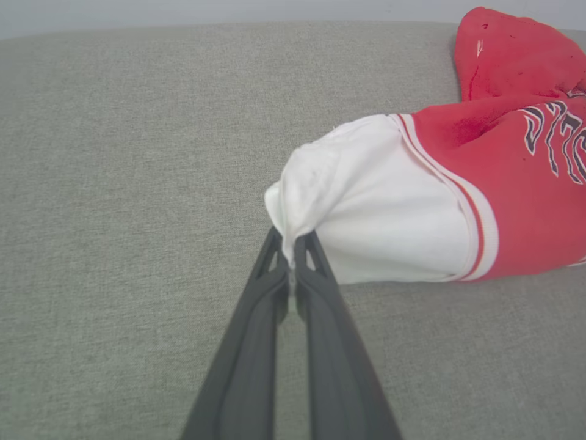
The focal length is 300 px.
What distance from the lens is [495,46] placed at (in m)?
0.28

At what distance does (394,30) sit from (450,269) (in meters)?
0.31

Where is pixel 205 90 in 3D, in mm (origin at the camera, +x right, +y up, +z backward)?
(-76, 113, -258)

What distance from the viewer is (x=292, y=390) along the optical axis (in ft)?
0.52

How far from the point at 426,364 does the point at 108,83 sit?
0.33 m

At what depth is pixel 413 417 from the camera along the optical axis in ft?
0.52

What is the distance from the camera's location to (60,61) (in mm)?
279

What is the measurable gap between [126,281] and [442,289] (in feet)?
0.63

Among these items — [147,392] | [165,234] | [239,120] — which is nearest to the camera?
[147,392]

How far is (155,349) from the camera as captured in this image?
0.535 ft

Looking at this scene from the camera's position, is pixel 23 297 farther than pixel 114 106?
No

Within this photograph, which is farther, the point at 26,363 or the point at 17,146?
the point at 17,146

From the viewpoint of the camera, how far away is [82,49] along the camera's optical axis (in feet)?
0.95

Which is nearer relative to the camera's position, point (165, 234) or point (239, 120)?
point (165, 234)

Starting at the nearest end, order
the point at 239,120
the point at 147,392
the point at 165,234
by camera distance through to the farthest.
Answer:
1. the point at 147,392
2. the point at 165,234
3. the point at 239,120

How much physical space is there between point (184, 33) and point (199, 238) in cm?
24.7

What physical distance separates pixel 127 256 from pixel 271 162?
0.11 metres

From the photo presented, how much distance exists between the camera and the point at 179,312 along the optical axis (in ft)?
0.56

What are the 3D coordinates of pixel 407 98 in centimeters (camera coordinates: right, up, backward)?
(10.3, 11.0, -26.2)

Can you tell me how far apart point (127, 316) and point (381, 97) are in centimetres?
25.5

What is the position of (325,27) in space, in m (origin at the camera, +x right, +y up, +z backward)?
(0.036, 0.217, -0.325)

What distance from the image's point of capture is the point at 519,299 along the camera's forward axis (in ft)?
0.61

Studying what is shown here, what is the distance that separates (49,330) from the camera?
0.16m
